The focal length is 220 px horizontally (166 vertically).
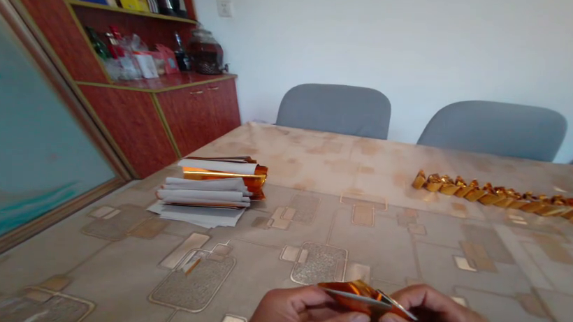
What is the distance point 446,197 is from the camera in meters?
0.414

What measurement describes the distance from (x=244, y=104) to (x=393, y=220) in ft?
6.374

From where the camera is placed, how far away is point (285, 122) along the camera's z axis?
0.845 m

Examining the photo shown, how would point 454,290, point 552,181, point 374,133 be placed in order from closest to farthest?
point 454,290, point 552,181, point 374,133

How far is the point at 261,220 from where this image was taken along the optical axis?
345 millimetres

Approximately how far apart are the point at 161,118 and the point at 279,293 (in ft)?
4.197

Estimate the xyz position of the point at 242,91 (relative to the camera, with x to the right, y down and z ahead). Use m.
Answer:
(-0.355, -0.761, 2.028)

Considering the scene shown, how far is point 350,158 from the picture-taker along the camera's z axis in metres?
0.576

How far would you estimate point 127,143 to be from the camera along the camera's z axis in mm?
1408

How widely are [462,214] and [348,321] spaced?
14.07 inches

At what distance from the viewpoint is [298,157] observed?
1.863 ft

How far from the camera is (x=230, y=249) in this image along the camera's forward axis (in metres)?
0.290

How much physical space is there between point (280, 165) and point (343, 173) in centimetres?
14.8

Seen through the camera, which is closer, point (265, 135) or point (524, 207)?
point (524, 207)

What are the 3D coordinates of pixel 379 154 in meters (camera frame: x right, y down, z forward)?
(0.265, -0.026, 0.611)

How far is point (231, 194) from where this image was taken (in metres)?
0.337

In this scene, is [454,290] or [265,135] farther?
[265,135]

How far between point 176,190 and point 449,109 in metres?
0.799

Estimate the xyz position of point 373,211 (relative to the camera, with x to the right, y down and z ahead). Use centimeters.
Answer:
(15.5, 12.0, 36.9)

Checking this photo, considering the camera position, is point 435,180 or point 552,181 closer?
point 435,180

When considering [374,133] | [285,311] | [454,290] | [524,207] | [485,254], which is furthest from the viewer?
[374,133]

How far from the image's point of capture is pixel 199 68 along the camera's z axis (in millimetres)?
1668

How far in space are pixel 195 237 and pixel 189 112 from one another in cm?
125.6
